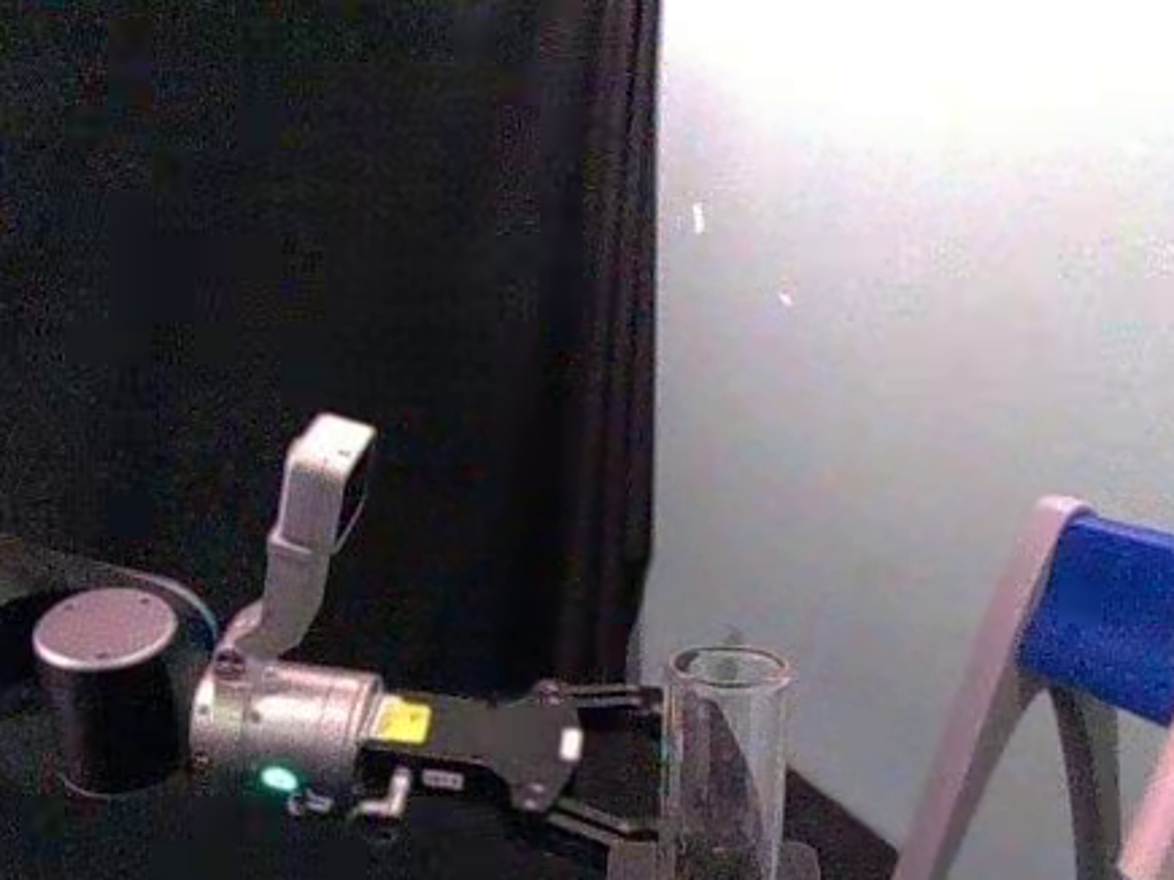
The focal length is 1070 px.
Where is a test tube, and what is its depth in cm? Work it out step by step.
Pixel: (727, 697)
Edge pixels: (660, 865), (776, 871)
Apparent span = sqrt((776 - 660)**2 + (871 - 865)**2) = 116 px
Actual span ~ 1.5 cm
Distance from the camera = focal length * actual span / apparent span = 1070 * 1.5 / 116 = 13.8 cm
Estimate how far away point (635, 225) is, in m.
1.097
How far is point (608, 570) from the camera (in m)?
1.132
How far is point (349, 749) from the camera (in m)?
0.474
